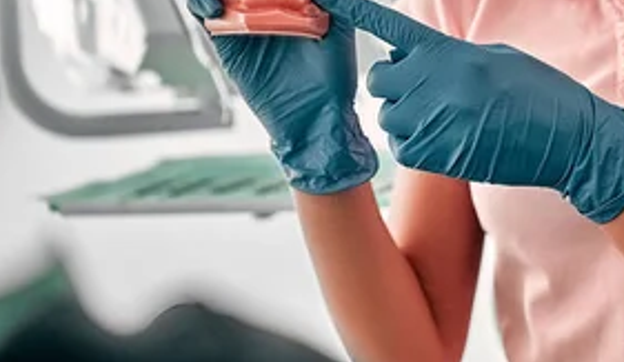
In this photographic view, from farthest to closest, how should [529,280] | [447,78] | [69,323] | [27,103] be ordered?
[27,103], [529,280], [447,78], [69,323]

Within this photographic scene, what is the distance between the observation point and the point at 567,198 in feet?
2.70

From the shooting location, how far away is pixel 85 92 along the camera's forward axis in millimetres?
1873

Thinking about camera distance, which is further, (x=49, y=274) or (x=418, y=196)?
(x=418, y=196)

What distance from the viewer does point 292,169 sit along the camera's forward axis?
872 millimetres

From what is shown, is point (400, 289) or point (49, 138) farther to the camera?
point (49, 138)

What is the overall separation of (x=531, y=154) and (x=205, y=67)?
3.31 ft

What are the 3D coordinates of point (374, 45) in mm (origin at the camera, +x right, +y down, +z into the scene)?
(79, -172, 1499)

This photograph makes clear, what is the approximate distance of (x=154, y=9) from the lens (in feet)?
5.63

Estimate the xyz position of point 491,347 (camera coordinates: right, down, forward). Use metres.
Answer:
(0.23, 0.22, 1.55)

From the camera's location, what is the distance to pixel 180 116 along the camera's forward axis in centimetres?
178

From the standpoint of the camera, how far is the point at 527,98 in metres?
0.77

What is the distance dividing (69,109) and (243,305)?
66.2 inches

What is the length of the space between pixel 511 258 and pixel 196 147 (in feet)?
2.94

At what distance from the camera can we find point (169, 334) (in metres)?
0.23

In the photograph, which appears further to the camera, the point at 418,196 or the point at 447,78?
the point at 418,196

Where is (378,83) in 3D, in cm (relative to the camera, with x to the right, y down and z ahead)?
(4, -7, 79)

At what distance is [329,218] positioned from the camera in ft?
2.94

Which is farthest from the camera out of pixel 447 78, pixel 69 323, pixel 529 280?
pixel 529 280

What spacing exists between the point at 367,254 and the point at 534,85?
21 centimetres

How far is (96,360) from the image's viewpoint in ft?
0.72

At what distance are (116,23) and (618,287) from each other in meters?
1.02

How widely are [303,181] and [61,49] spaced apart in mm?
1006
